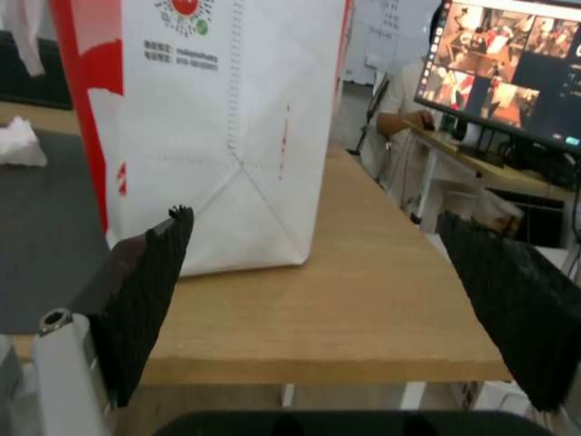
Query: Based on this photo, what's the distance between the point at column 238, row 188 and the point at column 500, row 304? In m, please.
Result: 0.240 meters
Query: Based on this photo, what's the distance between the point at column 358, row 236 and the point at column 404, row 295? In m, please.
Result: 0.114 meters
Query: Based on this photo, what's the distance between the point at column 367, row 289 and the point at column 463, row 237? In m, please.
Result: 0.280 meters
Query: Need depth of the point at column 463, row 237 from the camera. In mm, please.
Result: 104 millimeters
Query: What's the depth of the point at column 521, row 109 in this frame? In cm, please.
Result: 109.8 centimeters
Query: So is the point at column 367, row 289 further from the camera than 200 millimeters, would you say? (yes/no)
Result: yes
